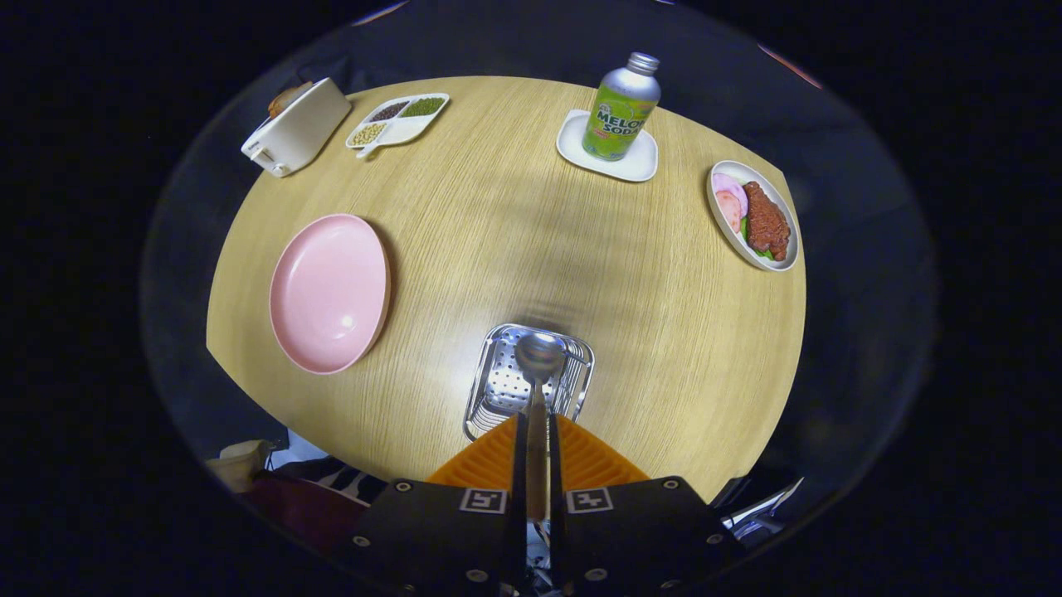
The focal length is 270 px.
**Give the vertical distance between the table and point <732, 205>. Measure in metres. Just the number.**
0.023

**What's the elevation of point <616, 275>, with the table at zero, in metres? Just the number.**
0.000

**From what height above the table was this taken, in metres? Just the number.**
0.273

